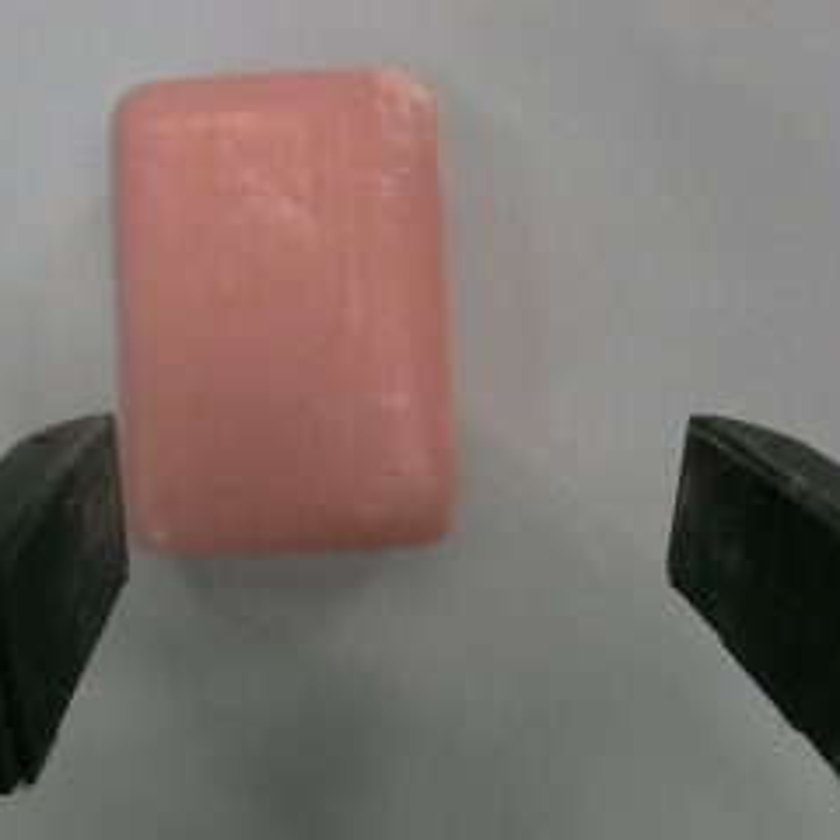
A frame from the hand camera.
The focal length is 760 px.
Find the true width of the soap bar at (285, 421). 5.0 centimeters
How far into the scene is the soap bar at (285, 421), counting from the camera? 11.4 centimeters
